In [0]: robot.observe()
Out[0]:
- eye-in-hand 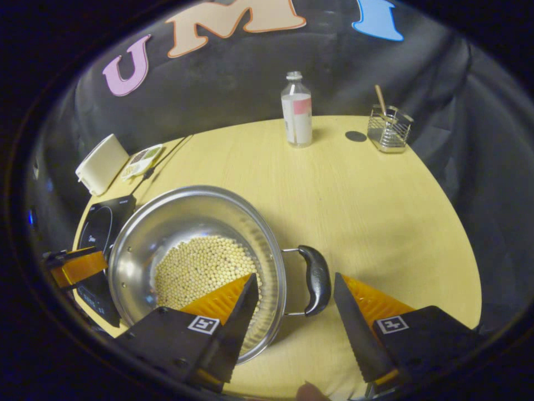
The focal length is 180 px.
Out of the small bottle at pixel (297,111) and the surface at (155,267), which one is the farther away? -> small bottle at pixel (297,111)
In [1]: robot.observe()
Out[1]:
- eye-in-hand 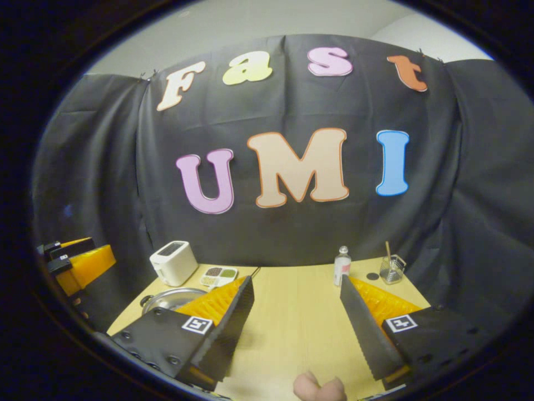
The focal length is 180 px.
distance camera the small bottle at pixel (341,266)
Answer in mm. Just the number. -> 551
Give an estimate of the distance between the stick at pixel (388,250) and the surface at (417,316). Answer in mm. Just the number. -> 666
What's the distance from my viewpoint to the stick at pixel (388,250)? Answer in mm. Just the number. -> 559
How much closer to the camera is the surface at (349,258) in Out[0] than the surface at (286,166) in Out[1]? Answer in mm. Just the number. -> 454
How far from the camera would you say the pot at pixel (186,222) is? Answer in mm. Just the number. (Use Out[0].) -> 262
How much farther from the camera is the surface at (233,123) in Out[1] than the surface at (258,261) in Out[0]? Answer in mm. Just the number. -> 423
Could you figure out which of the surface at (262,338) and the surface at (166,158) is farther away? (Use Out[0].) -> surface at (166,158)
